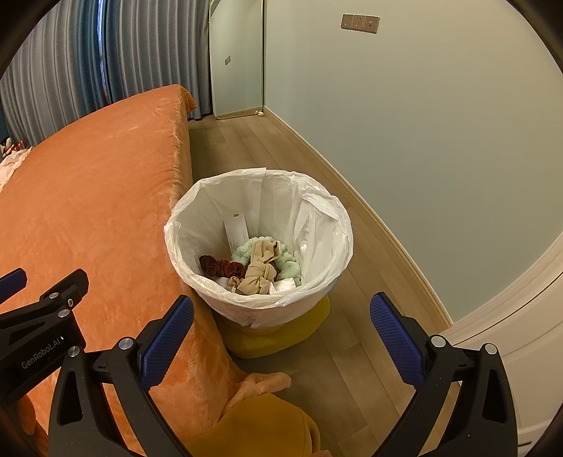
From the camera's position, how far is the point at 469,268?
1.839 feet

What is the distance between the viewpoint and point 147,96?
2.931 feet

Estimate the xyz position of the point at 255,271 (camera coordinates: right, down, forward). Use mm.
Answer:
(-46, 59, 358)

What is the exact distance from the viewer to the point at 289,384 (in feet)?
1.25

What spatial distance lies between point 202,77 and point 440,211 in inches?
79.30

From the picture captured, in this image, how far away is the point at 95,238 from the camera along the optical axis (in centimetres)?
28.2

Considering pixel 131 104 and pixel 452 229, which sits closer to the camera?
pixel 452 229

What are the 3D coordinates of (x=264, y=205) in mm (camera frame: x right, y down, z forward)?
(-37, -60, 418)

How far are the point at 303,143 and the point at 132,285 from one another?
4.628 feet

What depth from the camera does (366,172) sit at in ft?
3.20

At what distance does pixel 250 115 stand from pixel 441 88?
176.5 centimetres

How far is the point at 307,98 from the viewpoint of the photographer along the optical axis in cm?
120.3

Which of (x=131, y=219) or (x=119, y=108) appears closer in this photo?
(x=131, y=219)

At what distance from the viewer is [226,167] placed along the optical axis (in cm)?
125.1

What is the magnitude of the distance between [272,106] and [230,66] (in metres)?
0.58

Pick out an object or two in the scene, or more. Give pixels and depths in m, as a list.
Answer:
- white plastic liner [327, 225]: 0.329 m
- pale wall [422, 141]: 0.624 m
- white paper strip [236, 229]: 0.429 m
- dark red scrunchie [222, 267]: 0.360 m
- knotted beige stocking [259, 272]: 0.359 m
- mint fluffy cloth [290, 262]: 0.438 m

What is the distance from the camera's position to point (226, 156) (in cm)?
133.0

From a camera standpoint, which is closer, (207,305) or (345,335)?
(207,305)
